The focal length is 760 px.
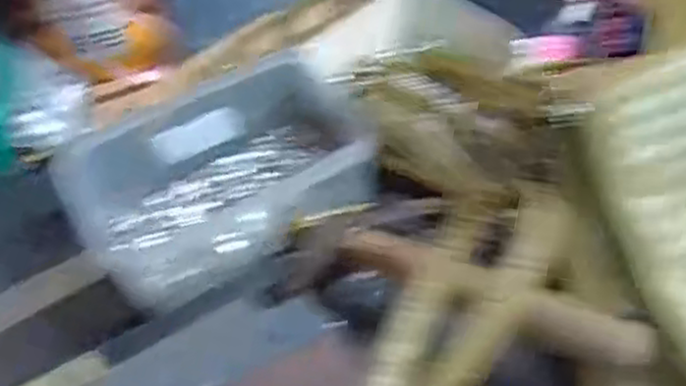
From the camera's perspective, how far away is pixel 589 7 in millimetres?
664

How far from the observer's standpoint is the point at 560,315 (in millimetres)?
395

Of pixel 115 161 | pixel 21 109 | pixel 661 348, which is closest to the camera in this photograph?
pixel 661 348

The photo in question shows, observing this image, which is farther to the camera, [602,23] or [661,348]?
[602,23]

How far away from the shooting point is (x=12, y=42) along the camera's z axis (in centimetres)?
63.7

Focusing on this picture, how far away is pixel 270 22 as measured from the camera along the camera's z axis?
2.481 ft

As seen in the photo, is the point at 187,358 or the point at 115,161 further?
the point at 115,161

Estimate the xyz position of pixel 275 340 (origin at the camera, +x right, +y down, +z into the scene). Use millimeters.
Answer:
(-35, 77, 398)

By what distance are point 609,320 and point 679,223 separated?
0.197 ft

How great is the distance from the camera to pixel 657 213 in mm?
381

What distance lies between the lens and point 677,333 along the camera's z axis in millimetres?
361

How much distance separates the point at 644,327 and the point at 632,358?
0.02 metres

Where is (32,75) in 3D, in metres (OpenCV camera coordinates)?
(-0.257, -0.098, 0.642)

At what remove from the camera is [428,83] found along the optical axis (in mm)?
553

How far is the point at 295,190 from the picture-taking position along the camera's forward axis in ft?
1.91

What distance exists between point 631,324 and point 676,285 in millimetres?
29

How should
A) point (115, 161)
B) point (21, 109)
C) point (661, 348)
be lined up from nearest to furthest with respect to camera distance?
point (661, 348), point (115, 161), point (21, 109)

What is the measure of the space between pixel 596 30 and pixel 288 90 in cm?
27.1

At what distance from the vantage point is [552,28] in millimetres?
664

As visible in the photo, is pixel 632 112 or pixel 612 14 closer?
pixel 632 112

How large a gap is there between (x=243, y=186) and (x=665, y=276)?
1.055ft

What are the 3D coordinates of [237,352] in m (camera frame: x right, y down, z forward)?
(-0.054, 0.082, 0.393)

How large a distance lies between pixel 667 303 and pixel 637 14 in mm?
349
